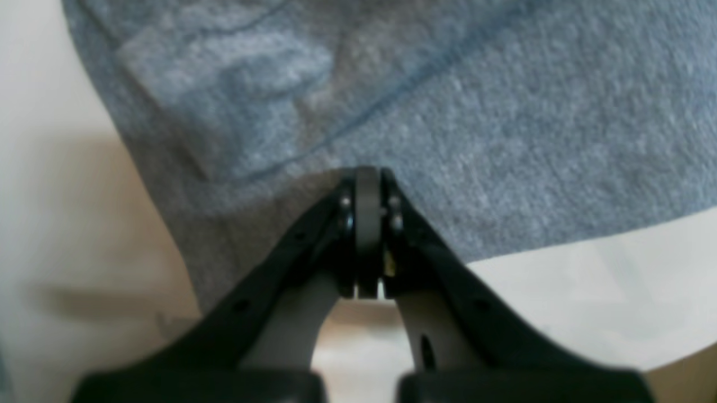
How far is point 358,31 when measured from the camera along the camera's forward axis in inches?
4.32

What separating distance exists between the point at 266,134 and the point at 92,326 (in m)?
0.156

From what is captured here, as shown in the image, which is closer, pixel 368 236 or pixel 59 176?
pixel 368 236

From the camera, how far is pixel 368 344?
0.148 meters

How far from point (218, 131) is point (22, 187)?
0.107 metres

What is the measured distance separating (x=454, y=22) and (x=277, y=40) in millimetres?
63

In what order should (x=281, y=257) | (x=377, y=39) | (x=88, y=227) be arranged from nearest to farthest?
1. (x=281, y=257)
2. (x=377, y=39)
3. (x=88, y=227)

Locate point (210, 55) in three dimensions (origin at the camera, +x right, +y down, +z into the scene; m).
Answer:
(-0.055, -0.054, 0.114)

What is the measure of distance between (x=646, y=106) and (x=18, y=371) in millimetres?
362

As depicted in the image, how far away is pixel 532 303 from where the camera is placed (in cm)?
13.8

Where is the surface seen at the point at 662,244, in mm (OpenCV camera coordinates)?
(123, 18, 119)

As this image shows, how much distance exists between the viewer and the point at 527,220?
126mm

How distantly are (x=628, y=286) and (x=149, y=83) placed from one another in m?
0.214

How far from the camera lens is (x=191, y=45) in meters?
0.115

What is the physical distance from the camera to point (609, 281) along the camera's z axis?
129 mm

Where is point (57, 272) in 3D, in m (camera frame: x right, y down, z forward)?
(-0.157, 0.037, 0.160)

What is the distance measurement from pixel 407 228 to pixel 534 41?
0.082 metres

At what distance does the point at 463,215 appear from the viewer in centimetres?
12.7

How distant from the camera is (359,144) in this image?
0.125 metres

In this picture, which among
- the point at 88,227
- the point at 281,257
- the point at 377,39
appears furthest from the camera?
the point at 88,227

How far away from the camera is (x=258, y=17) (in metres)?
0.112

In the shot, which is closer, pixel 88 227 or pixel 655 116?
pixel 655 116

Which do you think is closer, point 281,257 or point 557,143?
point 281,257
